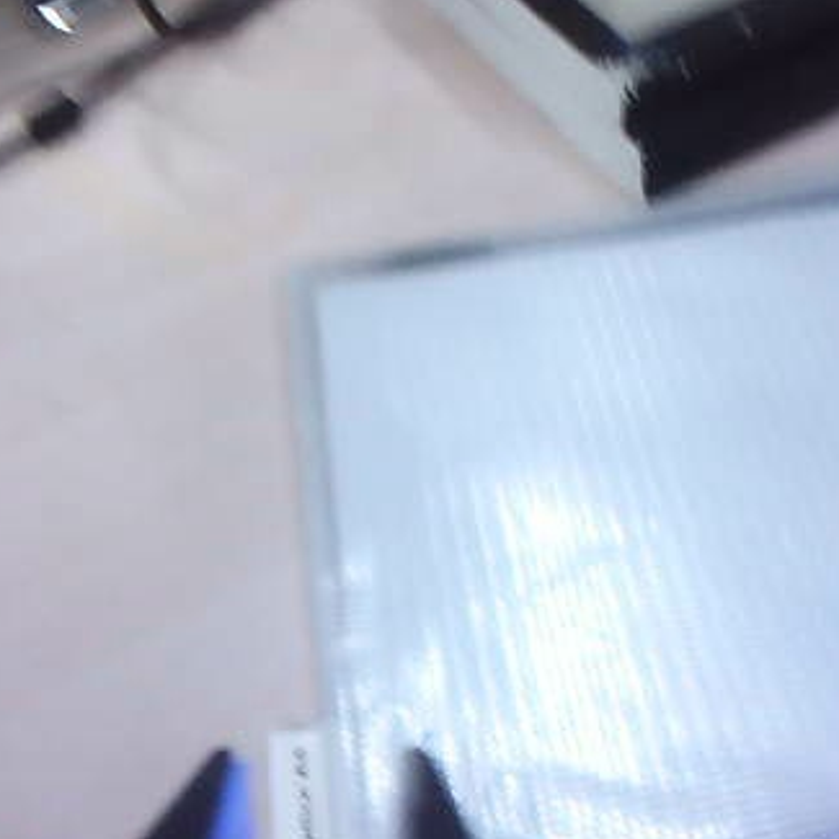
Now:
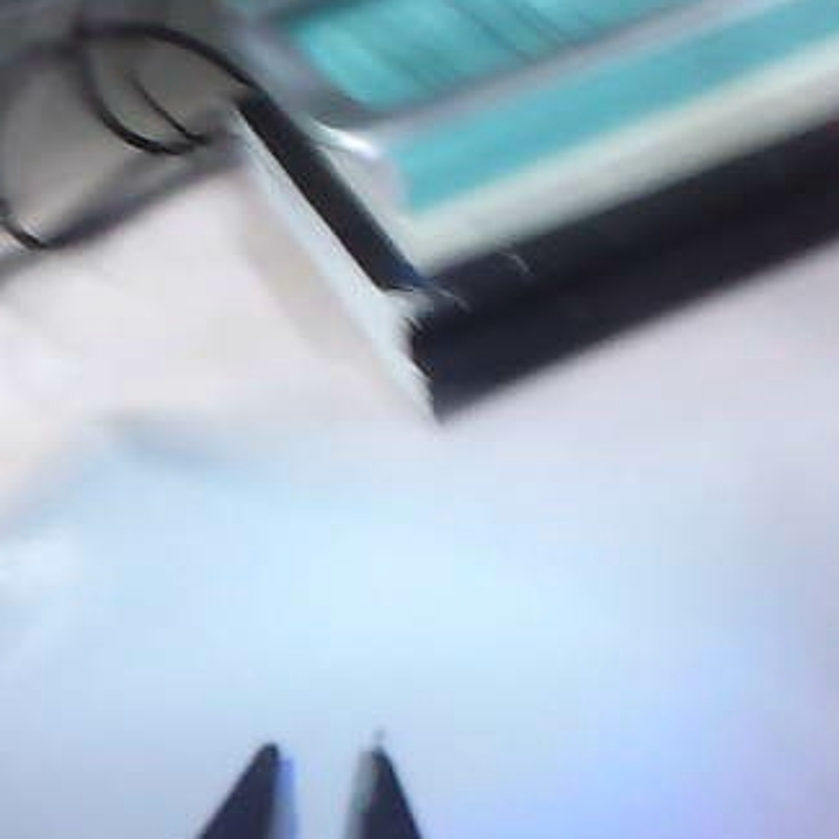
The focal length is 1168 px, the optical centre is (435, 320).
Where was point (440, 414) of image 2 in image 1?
[653, 201]
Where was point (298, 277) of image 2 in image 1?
[461, 65]
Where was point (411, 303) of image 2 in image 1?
[630, 72]
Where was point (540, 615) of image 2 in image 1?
[813, 405]
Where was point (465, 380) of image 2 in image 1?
[685, 161]
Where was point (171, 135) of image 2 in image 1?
out of view
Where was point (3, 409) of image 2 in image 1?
[160, 211]
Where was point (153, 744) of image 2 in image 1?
[407, 548]
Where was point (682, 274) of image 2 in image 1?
out of view
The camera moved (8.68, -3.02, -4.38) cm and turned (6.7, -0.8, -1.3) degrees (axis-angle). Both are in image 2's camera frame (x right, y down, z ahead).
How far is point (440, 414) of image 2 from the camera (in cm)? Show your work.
In image 1: (653, 201)
Lens distortion: small
Without the rotation = (653, 201) rotated by (-6.7, 0.8, 1.3) degrees = (670, 343)
Shift in x = 670 - 440 = 230 px
Pixels from centre = 670 - 435 = 235 px
Depth = (focal length × move right - pixels from centre × move ahead) / shift = (1168 × 8.68 - 235 × (-4.38)) / 230 = (10138.24 - (-1029.3)) / 230 = 11167.54 / 230 = 48.6 cm
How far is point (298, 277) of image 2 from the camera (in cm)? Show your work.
In image 1: (461, 65)
Lens distortion: small
Without the rotation = (461, 65) rotated by (-6.7, 0.8, 1.3) degrees = (481, 206)
Shift in x = 481 - 298 = 183 px
Pixels from centre = 481 - 435 = 46 px
Depth = (focal length × move right - pixels from centre × move ahead) / shift = (1168 × 8.68 - 46 × (-4.38)) / 183 = (10138.24 - (-201.48)) / 183 = 10339.72 / 183 = 56.5 cm
